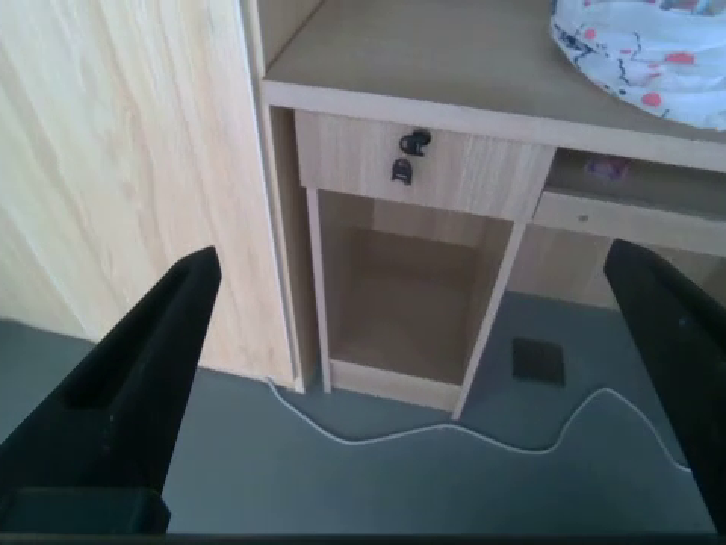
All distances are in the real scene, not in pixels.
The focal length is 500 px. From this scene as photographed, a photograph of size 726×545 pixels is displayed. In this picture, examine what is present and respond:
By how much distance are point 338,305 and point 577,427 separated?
543mm

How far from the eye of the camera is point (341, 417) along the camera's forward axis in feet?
3.289

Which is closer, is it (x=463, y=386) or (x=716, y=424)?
(x=716, y=424)

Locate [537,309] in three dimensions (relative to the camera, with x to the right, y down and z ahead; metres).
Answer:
(0.410, 0.088, 1.180)

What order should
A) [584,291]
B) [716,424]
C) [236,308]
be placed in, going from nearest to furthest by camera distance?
[716,424] → [236,308] → [584,291]

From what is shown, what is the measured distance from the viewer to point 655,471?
3.126ft

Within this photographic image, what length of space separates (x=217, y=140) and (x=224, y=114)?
3.8 centimetres

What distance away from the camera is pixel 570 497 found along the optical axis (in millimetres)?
919

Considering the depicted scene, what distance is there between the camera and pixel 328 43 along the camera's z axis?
596 mm

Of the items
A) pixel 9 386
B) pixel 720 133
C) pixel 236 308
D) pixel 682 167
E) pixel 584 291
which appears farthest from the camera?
pixel 584 291

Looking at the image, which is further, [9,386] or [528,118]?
[9,386]

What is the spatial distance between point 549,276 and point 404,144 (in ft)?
2.424

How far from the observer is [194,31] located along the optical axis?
0.510 meters

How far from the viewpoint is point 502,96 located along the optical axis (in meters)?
0.527

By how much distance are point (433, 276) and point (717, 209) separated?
58.3cm

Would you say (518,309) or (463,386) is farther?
(518,309)

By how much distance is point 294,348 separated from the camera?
90.4cm

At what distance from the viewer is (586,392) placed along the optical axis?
1.052 meters

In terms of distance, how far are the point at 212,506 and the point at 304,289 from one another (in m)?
0.424

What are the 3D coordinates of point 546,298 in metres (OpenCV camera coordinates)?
(0.438, 0.065, 1.200)

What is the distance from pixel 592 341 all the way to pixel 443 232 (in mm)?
415

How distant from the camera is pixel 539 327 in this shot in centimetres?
114.8

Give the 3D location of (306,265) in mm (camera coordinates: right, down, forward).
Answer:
(-92, -10, 826)
